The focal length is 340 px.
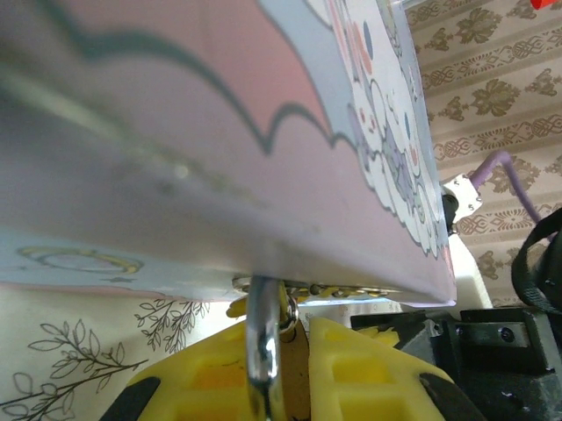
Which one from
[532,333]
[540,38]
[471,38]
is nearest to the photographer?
[532,333]

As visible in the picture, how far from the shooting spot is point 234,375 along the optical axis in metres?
0.07

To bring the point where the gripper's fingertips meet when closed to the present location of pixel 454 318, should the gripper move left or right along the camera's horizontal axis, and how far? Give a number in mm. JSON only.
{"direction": "right", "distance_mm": 78}

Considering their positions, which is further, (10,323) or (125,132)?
(10,323)

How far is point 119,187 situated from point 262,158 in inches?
0.61

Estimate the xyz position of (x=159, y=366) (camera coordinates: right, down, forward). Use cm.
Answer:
(-2.5, 3.1, 6.8)

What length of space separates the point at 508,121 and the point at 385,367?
65.0 centimetres

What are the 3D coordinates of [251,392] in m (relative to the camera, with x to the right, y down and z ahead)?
(-0.006, 0.032, 0.059)

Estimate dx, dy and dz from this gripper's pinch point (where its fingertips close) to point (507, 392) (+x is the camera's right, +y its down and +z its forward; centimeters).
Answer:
(8.5, 3.6, 3.7)

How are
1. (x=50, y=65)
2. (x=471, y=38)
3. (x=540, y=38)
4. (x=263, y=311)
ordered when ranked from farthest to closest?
(x=471, y=38), (x=540, y=38), (x=263, y=311), (x=50, y=65)

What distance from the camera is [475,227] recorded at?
583 millimetres

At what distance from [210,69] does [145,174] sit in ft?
0.04

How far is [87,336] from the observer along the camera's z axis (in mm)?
82

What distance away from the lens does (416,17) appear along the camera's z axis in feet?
2.19

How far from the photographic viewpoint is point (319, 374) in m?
0.06

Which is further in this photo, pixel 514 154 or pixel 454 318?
pixel 514 154

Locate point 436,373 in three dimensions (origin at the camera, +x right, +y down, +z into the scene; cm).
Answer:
(2.9, 3.1, 6.4)

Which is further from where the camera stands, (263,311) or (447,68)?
(447,68)

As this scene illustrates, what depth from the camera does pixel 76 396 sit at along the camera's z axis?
0.08 m

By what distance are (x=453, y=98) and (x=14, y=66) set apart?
70.9cm

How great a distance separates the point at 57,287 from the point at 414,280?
80 millimetres

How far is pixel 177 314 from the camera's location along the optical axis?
10.7cm

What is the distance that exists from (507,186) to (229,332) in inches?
24.59

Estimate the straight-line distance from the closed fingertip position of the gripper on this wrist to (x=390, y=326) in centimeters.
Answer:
8.4

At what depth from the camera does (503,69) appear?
58.6 cm

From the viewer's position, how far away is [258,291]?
62 millimetres

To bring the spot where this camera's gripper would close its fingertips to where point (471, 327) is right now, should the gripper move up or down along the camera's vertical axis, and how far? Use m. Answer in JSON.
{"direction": "down", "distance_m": 0.018}
